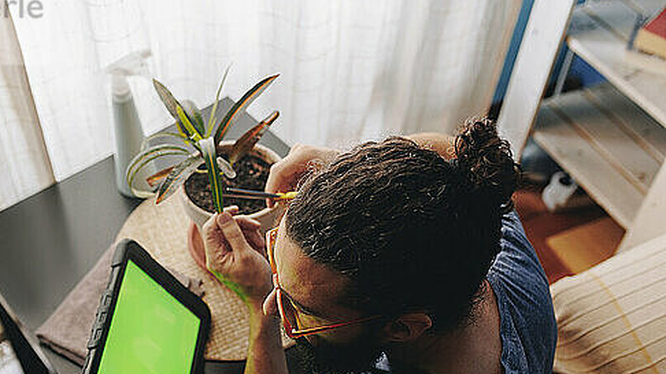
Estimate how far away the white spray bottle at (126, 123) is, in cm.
128.4
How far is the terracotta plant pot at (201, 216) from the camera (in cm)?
117.8
